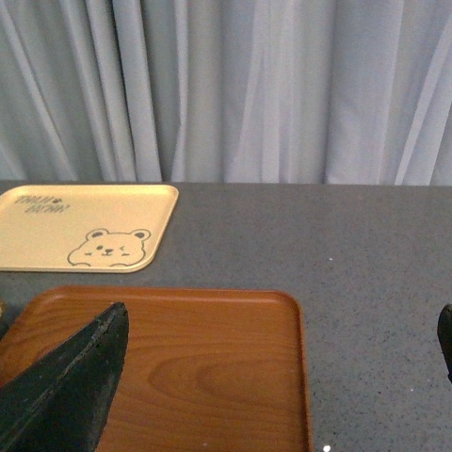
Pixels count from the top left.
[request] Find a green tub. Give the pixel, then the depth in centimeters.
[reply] This image doesn't seem to have a green tub in it.
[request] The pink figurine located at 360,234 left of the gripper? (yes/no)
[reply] I'd need a view that shows the pink figurine, and this one doesn't.
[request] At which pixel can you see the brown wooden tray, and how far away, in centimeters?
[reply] 206,368, 36.2 cm
